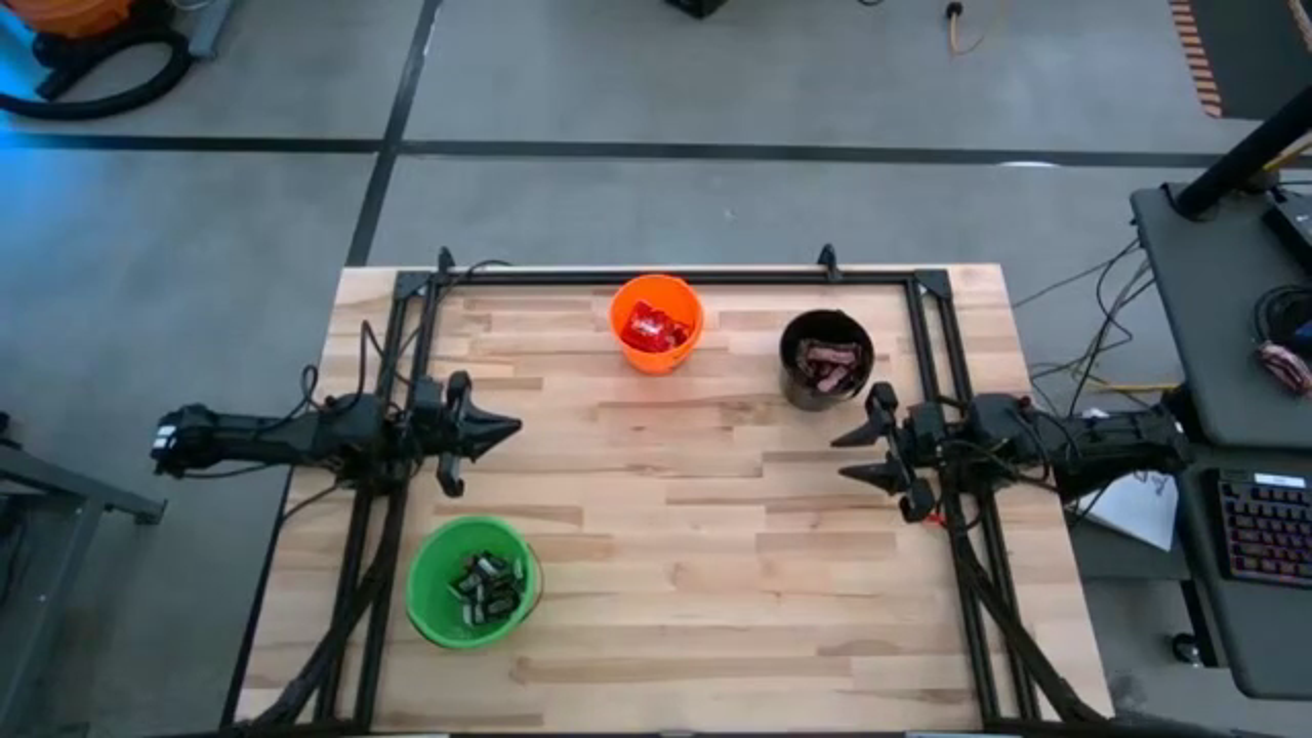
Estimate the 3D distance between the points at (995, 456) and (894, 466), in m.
0.154
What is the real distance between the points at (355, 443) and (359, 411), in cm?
4.4
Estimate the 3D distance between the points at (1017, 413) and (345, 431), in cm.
80.3
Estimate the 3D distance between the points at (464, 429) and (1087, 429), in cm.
81.5
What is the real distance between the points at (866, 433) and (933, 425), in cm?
9.6
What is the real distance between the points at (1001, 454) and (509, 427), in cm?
65.1
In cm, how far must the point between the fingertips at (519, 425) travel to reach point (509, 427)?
1.6
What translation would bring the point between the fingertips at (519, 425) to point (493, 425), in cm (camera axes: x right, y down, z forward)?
-3.3, -0.1, -1.3
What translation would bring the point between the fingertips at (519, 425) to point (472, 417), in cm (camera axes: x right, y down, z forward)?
-6.1, -1.2, -1.2
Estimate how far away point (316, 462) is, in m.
0.847
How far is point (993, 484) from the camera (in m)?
0.908
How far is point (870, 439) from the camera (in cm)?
88.8
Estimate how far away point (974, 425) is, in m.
0.797
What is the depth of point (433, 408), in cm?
81.2
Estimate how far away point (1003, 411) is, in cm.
78.2
